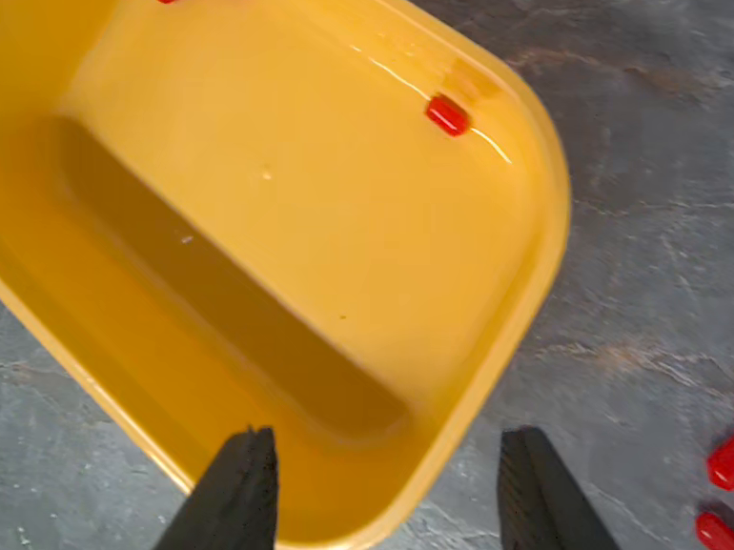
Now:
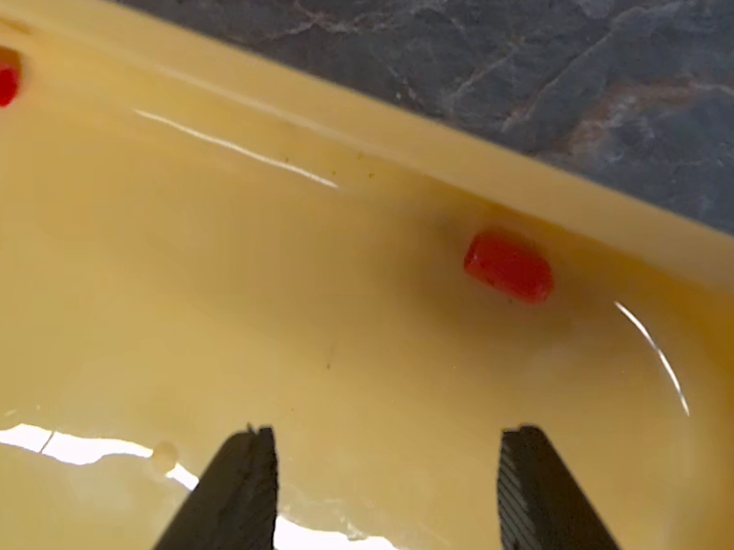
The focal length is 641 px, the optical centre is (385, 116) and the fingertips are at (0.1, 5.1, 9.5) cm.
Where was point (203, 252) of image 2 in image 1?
[307, 82]
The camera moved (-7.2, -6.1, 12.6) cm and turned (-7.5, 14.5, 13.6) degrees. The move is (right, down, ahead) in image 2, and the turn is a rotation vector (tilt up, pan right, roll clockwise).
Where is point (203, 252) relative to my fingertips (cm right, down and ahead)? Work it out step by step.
Match in image 1: (307, 82)
Lens distortion: small
Without the rotation = (307, 82) rotated by (7.5, -14.5, -13.6) degrees = (115, 33)
Disparity in y = 33 - 252 = -219 px
Pixels from centre = 33 - 116 = -83 px
Depth = (focal length * move down - pixels from centre * move ahead) / disparity = (641 * (-6.1) - (-83) * 12.6) / (-219) = (-3910.1 - (-1045.8)) / (-219) = -2864.3 / (-219) = 13.1 cm
Right of the camera ≈ -3.7 cm
Down from the camera ≈ 2.6 cm
From the fingertips = (right, down, depth) - fingertips = (-3.7, 2.6, 13.1) - (0.1, 5.1, 9.5) = (-3.8, -2.5, 3.6) cm
Is that point where the fingertips would close? no
